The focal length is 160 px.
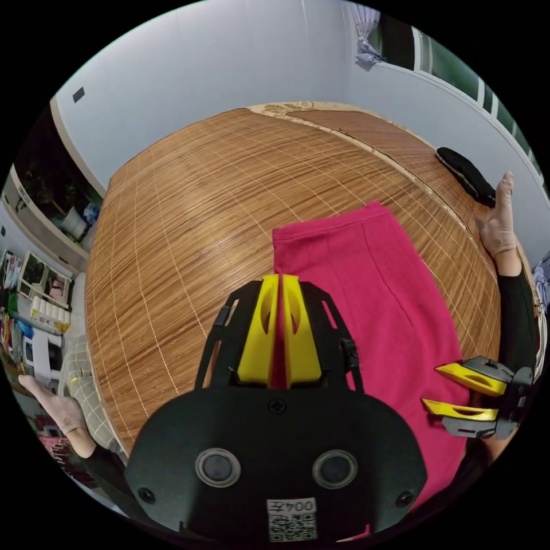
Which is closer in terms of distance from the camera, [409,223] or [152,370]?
[152,370]

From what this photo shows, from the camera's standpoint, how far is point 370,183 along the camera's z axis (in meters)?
0.34

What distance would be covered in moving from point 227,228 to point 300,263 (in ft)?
0.52

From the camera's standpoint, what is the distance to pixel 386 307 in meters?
0.22

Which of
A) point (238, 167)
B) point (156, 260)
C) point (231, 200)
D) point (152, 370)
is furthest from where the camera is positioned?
point (238, 167)

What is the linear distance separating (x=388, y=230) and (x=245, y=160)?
0.43 metres

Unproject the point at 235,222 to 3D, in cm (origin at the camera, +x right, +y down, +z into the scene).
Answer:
(-8.1, -11.4, 30.1)

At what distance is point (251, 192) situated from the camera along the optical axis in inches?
13.22

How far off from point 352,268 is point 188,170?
0.57m

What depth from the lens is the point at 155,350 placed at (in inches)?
8.27

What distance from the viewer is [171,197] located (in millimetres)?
364

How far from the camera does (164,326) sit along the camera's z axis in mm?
227

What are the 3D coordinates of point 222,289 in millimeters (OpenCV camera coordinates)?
(-87, 13, 249)

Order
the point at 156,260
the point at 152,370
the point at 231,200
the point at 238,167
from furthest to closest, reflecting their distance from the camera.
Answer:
the point at 238,167
the point at 231,200
the point at 156,260
the point at 152,370

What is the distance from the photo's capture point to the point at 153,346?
0.21m

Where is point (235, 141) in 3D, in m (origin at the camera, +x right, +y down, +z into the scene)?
(-0.165, -0.547, 0.488)

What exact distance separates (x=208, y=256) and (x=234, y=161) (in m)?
0.35

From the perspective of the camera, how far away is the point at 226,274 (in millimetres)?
259

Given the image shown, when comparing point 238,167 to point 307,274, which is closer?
point 307,274

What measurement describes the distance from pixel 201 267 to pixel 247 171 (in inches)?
11.75

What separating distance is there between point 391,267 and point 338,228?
116 mm

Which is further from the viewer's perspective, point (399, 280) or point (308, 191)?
point (308, 191)

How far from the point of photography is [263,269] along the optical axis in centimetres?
25.8
